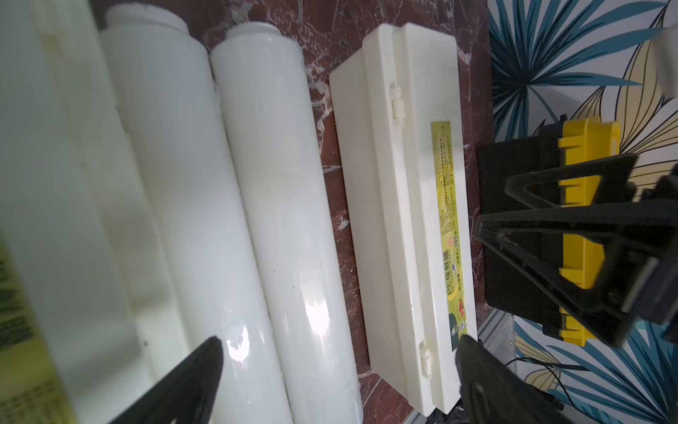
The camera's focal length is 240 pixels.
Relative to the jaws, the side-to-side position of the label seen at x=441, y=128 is 0.10 meters right.
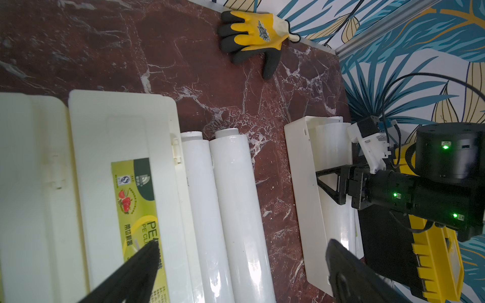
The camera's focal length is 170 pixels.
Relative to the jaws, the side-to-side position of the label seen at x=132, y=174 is 0.10 meters left.
